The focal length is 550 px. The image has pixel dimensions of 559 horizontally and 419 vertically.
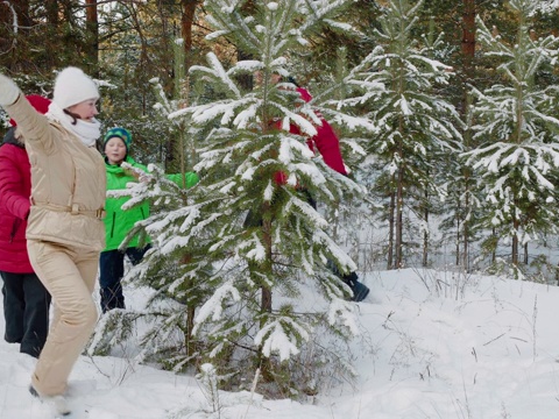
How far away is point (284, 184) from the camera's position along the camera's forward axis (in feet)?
13.6

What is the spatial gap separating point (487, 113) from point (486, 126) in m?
0.87

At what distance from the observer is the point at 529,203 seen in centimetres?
1150

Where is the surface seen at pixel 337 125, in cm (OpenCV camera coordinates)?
(47, -68, 441)

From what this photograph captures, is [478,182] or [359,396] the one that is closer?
[359,396]

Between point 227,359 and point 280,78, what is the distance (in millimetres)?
2260

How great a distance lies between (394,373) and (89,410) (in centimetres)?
249

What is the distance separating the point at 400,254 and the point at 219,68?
9.82 meters

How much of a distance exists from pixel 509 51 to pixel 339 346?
30.1 ft

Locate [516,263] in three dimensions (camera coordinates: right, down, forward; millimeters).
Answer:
(5154, 1177, 11799)

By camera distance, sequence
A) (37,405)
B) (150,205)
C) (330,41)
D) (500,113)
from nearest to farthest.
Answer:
(37,405)
(150,205)
(330,41)
(500,113)

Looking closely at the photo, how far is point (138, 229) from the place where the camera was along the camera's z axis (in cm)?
462

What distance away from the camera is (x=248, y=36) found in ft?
13.6

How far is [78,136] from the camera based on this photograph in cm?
350

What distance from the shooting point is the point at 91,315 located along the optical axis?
3340 mm

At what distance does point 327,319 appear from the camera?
13.6 ft

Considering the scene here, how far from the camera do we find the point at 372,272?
744cm

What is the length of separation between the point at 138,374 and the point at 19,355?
910 millimetres

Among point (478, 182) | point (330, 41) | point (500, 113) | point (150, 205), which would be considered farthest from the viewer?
point (478, 182)

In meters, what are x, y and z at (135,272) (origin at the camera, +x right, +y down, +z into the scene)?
(-1.20, 0.53, 4.57)

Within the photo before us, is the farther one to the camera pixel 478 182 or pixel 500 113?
pixel 478 182

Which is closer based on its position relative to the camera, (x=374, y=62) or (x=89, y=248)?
(x=89, y=248)

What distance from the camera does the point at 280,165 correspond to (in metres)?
4.01
